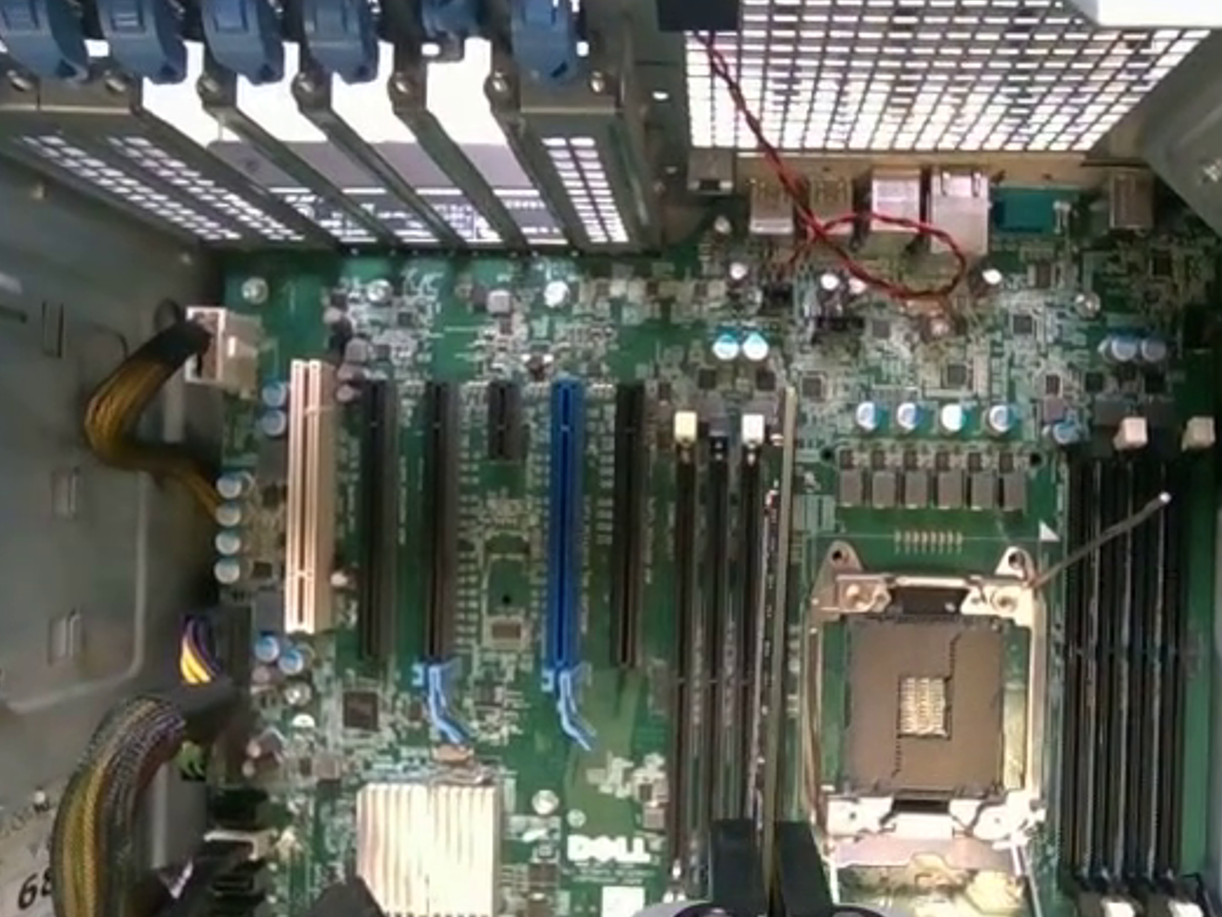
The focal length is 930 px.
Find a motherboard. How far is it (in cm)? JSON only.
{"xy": [608, 559], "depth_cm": 30.0}
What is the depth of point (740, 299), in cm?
30.0
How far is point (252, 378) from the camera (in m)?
0.300
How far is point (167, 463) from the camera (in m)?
0.278
